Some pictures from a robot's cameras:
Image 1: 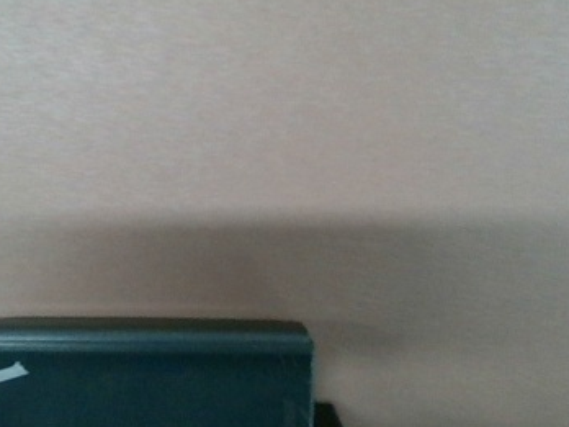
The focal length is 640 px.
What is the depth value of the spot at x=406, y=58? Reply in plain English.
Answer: Maybe 148 mm.
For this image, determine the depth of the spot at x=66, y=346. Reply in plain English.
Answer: I'd estimate 123 mm.
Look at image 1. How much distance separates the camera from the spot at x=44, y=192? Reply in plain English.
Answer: The spot at x=44, y=192 sits about 137 mm away.
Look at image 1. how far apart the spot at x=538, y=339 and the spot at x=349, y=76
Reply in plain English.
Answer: My estimate is 76 mm.
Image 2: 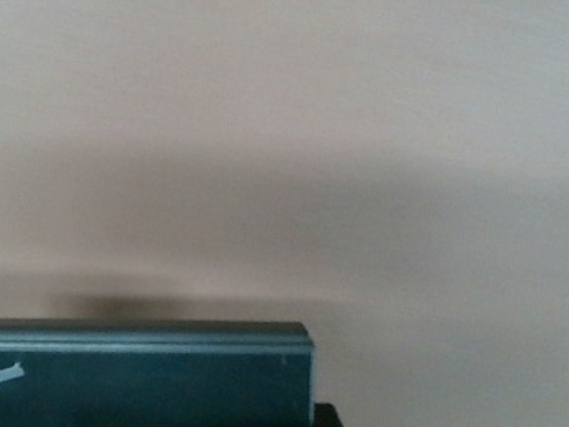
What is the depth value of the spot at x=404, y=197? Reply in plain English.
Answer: Roughly 194 mm from the viewpoint.
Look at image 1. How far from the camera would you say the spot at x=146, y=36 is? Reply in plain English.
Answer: 138 mm.
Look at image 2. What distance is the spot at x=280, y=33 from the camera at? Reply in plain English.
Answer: 177 mm.
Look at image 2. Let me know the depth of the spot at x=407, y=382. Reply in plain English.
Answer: 207 mm or so.
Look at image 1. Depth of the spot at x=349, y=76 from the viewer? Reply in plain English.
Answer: Somewhere near 146 mm.
